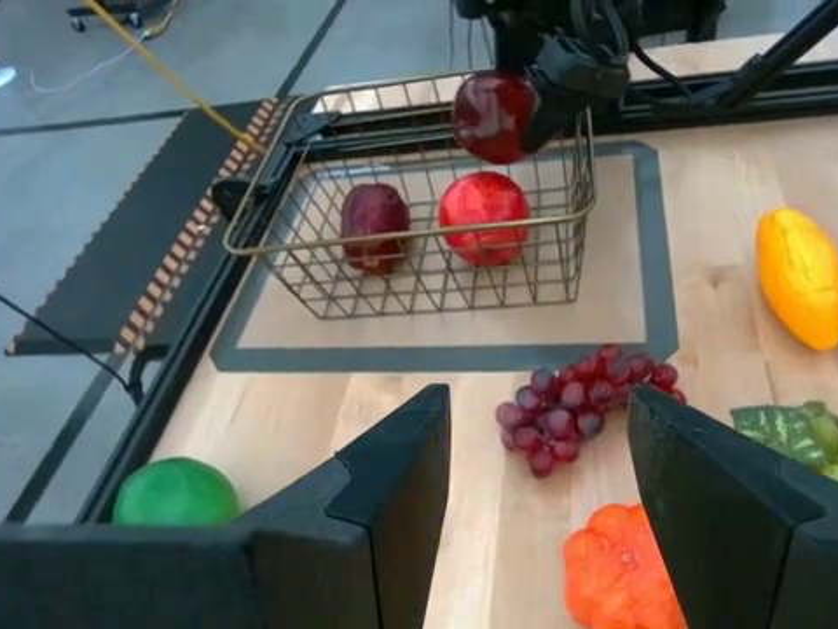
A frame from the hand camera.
Compute the depth of the dark red apple seen at (374,208) in camera coordinates. (Unit: centimetres) Answer: 51.8 centimeters
Compute the depth of the green fruit seen at (177,491) in camera coordinates. (Unit: centimetres) Answer: 37.0 centimeters
Compute the depth of the red round toy apple seen at (494,96) in camera coordinates. (Unit: centimetres) Answer: 43.3 centimeters
Width across the red round toy apple seen at (494,96), please. (Unit: centimetres) Answer: 6.0 centimeters
